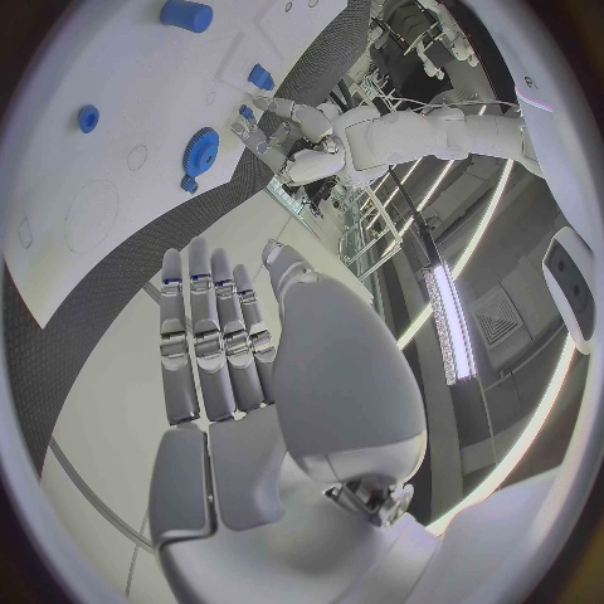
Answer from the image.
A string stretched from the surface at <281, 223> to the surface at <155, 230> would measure 1.081 m.
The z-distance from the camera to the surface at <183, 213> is 0.248 m.
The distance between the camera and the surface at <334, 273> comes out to 1.285 m.
